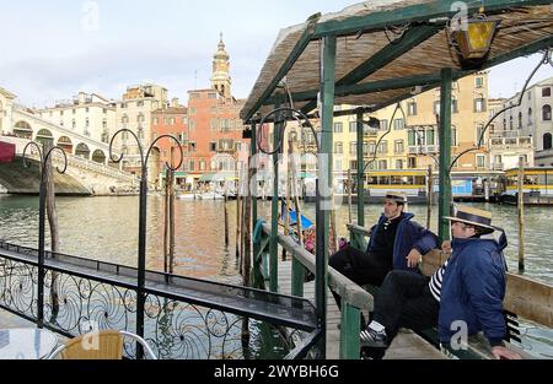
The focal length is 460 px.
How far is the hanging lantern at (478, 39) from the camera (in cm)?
296.3
